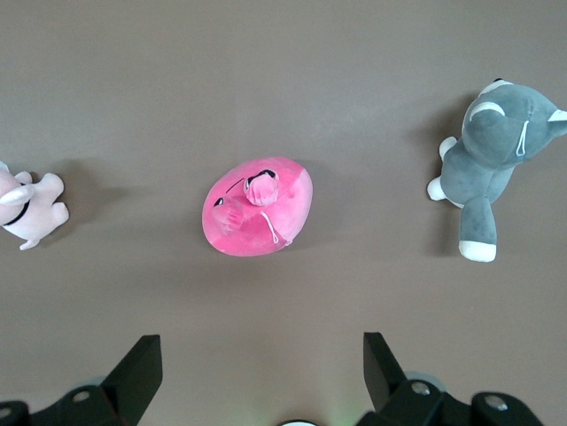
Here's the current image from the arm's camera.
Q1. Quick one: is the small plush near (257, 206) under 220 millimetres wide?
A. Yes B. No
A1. A.

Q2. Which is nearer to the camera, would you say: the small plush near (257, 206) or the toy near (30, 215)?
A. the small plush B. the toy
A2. A.

